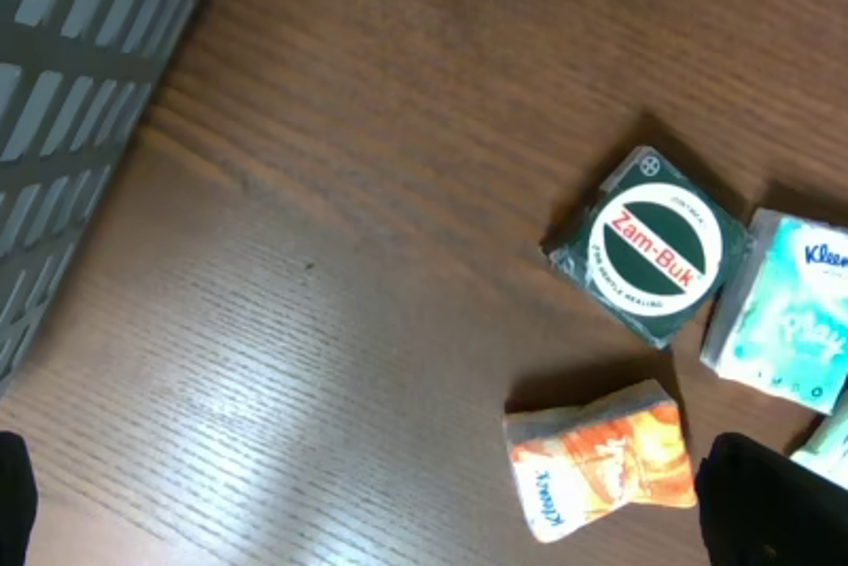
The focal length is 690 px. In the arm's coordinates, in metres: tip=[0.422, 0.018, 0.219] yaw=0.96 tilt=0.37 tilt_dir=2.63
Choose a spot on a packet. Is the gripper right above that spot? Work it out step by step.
Packet: at (596, 454)
Spot straight below the gripper: (374, 261)
Offset right in the picture ≈ 0.095 m
Offset up in the picture ≈ -0.076 m
Picture right, in the arm's axes = (cos(yaw), sin(yaw)) = (cos(0.96), sin(0.96)) = (0.574, 0.819)
Picture up, in the arm's axes = (-sin(yaw), cos(yaw)) = (-0.819, 0.574)
Move = offset right × picture right + offset up × picture up = 0.095 × (0.574, 0.819) + (-0.076) × (-0.819, 0.574) = (0.117, 0.034) m
New position = tip + move = (0.422, 0.018) + (0.117, 0.034) = (0.539, 0.052) m
Length of the move = √(0.117² + 0.034²) = 0.122 m
Lined up (within 0.02 m)? 0.122 ≥ 0.02, so no
